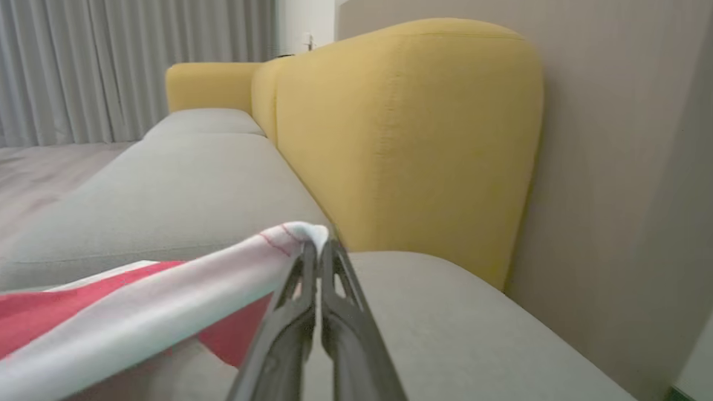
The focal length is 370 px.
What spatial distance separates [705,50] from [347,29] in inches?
54.35

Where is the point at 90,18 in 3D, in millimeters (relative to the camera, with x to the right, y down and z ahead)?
(-2201, -1527, 2857)

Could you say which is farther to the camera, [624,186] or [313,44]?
[313,44]

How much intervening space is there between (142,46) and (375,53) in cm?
329.1

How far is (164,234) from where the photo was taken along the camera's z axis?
0.563m

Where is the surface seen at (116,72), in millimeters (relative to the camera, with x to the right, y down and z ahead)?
(-2097, -1129, 3032)

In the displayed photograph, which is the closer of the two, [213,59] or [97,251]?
[97,251]

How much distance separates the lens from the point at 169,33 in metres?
3.103

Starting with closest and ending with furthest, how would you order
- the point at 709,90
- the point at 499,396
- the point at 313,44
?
the point at 499,396 < the point at 709,90 < the point at 313,44

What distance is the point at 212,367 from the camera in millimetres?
260

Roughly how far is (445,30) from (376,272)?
37.1 centimetres

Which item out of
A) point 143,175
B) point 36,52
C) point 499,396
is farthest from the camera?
point 36,52

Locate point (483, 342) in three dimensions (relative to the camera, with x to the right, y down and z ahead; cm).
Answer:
(11.3, 12.7, 33.2)

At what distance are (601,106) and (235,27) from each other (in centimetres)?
338.4

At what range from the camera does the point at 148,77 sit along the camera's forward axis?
10.293 feet

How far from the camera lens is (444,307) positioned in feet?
1.247

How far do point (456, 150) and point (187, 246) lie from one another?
447 millimetres

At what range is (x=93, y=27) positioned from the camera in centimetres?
287.8

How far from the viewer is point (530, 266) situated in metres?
0.698

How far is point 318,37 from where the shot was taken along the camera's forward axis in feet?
6.651

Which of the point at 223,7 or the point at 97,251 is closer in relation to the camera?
the point at 97,251

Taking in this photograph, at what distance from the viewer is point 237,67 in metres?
2.627

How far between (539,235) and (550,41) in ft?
1.070
